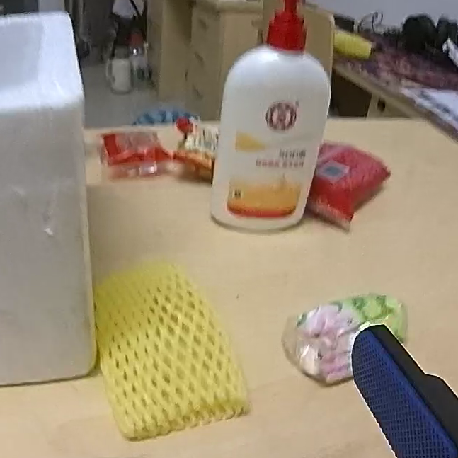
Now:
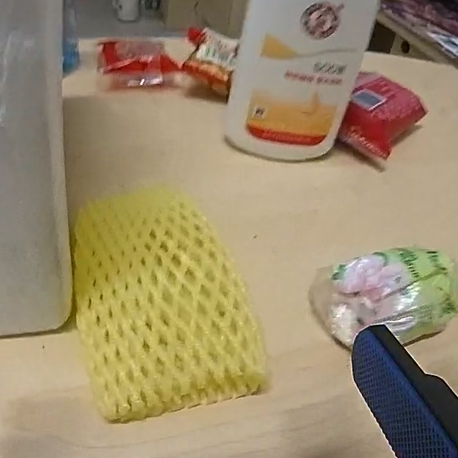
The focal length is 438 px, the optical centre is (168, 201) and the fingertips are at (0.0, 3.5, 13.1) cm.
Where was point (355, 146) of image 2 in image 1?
[322, 214]
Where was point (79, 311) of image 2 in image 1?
[102, 359]
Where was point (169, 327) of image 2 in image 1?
[171, 367]
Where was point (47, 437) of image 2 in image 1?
[81, 453]
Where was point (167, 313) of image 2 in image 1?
[169, 357]
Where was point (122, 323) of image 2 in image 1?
[136, 366]
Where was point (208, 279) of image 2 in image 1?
[199, 331]
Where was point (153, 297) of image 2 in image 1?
[158, 346]
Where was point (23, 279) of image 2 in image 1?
[61, 336]
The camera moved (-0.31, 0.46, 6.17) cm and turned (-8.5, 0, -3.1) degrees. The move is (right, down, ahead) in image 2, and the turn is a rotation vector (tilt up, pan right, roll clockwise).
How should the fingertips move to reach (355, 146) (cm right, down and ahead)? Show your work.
Same point in image 1: (322, 214)
Lens distortion: too large to triangulate
Depth by eye ≈ 29.6 cm
Right of the camera ≈ 13.5 cm
Down from the camera ≈ -4.0 cm
From the fingertips = (right, down, depth) - fingertips = (13.5, -4.0, 29.6) - (0.0, 3.5, 13.1) = (13.5, -7.5, 16.5) cm
Would the fingertips close on that exact spot? no
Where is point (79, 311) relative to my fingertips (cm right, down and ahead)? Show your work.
Same point in image 1: (102, 359)
Lens distortion: too large to triangulate
Depth by eye ≈ 17.6 cm
Right of the camera ≈ -3.7 cm
Down from the camera ≈ 4.6 cm
From the fingertips = (right, down, depth) - fingertips = (-3.7, 4.6, 17.6) - (0.0, 3.5, 13.1) = (-3.7, 1.1, 4.5) cm
Would the fingertips close on that exact spot? no
